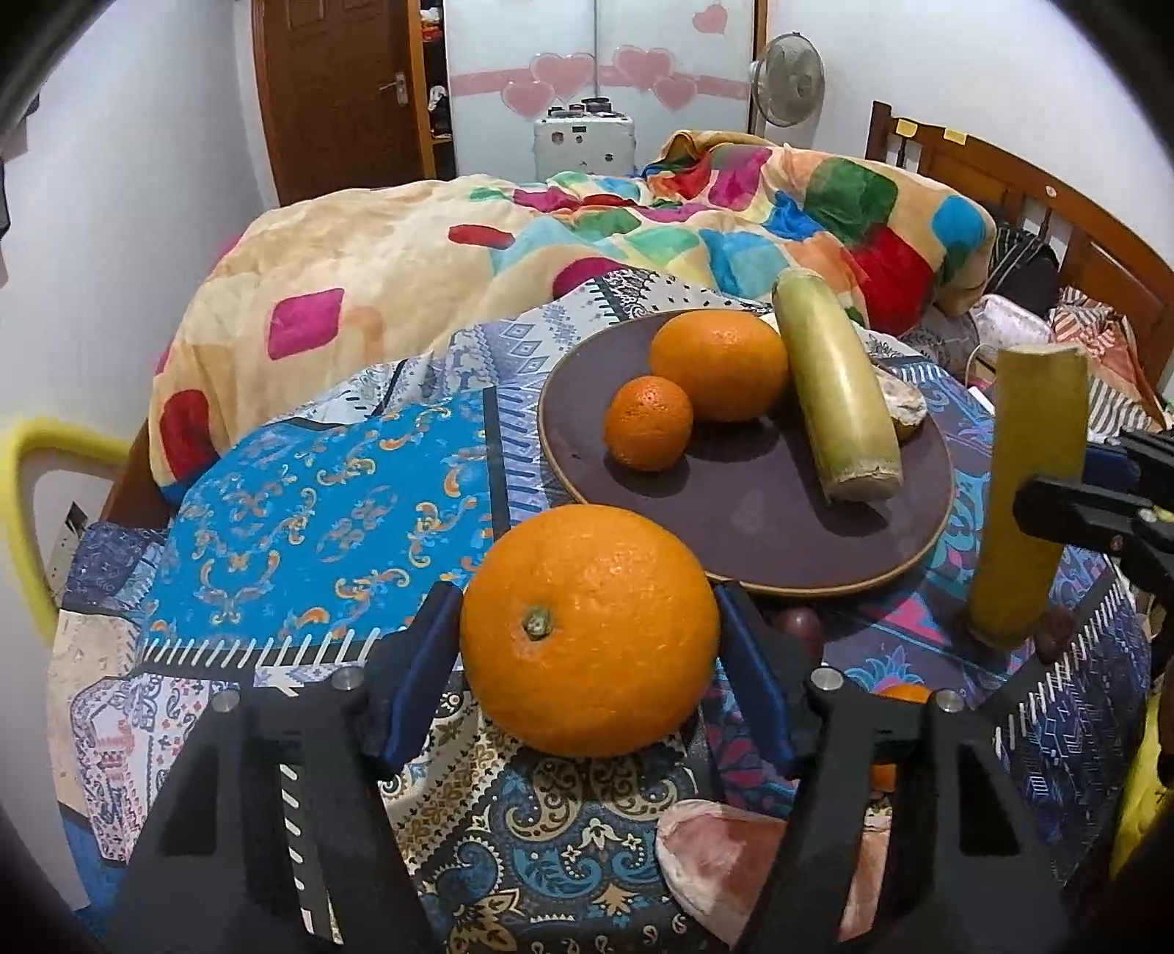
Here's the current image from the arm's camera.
Give the position of the small mandarin in the camera frame (x forward, y left, z up), in meters.
(0.162, -0.022, 0.019)
